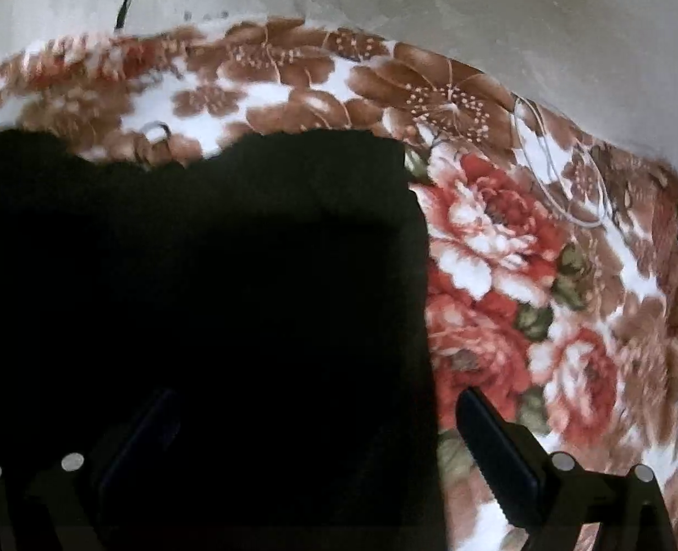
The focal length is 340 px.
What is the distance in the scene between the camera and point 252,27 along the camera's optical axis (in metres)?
0.373

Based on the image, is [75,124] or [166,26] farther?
[166,26]

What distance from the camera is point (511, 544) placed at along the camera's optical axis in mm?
149

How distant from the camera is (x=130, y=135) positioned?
0.942 ft

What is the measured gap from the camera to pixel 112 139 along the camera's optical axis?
28.1cm

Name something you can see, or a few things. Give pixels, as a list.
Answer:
- garment (167,315)

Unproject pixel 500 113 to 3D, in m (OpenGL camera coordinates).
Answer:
(0.203, 0.205, -0.353)

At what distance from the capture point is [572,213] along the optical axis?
344 mm

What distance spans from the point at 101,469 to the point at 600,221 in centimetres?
52.8

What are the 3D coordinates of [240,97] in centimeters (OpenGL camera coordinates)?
(-10.7, 20.1, -33.0)

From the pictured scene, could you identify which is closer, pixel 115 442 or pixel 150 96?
pixel 115 442

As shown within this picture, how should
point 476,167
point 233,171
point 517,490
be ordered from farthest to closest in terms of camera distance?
1. point 476,167
2. point 233,171
3. point 517,490

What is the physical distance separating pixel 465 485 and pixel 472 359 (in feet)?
0.300

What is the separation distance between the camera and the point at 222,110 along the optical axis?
1.038 ft

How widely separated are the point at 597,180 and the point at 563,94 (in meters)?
0.139

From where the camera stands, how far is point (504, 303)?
0.265 meters

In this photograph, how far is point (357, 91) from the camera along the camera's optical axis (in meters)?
0.348

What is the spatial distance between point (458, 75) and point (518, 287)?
0.262 m
